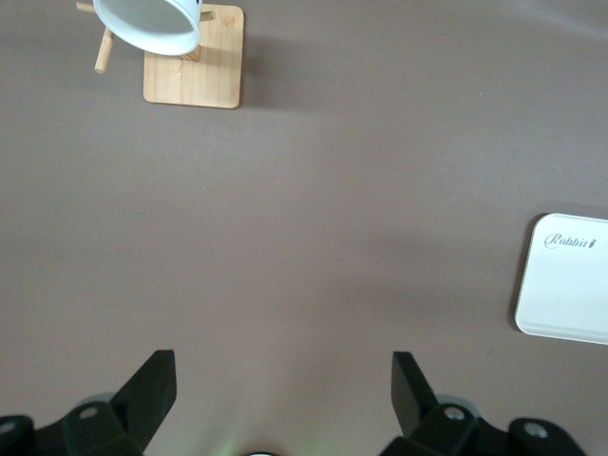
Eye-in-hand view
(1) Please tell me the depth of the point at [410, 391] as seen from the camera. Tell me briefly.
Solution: The point at [410, 391] sits about 12.0 cm away.
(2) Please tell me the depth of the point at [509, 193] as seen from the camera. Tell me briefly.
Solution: The point at [509, 193] sits about 63.4 cm away.
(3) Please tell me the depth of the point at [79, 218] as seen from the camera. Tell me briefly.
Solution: The point at [79, 218] sits about 65.5 cm away.
